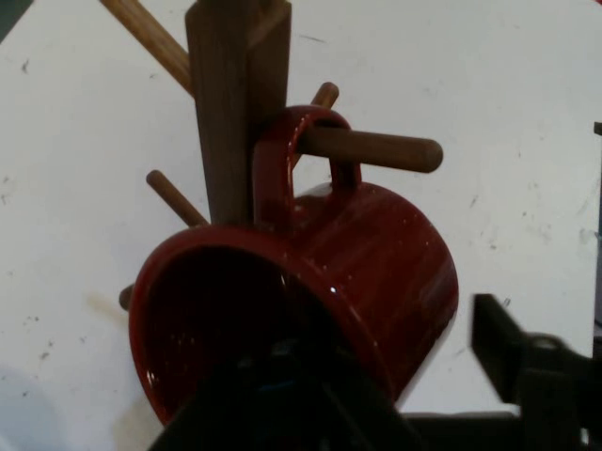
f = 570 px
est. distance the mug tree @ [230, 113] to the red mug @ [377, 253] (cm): 6.2
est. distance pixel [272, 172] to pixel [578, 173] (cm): 44.9
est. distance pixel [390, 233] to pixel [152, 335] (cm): 9.1
